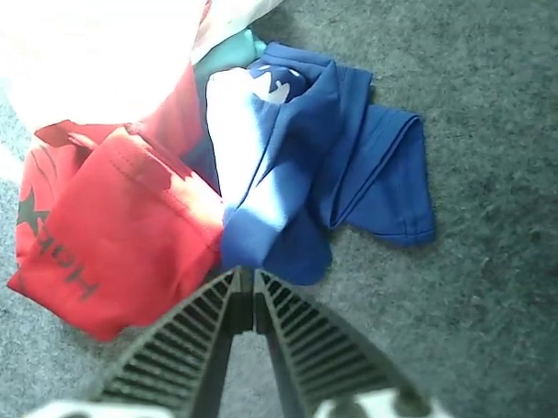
Prompt: What is the depth value of the red shirt at (121, 237)?
Response: Maybe 0.233 m.

Prompt: camera to the blue shirt at (352, 172) distance pls
Response: Around 0.275 m.

Prompt: how far away is the white shirt at (102, 53) from the camera in this shot
Response: About 0.205 m.

Prompt: Please tell me the depth of point (322, 262) as seen from the camera.
Response: Looks like 0.275 m.

Prompt: how far away is point (511, 286) from the camera in this shot
Response: 0.269 m or so.

Prompt: Point (447, 224): more than 0.14 m from the lens or not? Answer yes or no.
Response: yes

Prompt: what is distance between the white shirt at (102, 53) and point (511, 286)
Response: Approximately 0.275 m.

Prompt: i need the depth for point (62, 353)
Response: It's roughly 0.308 m from the lens.

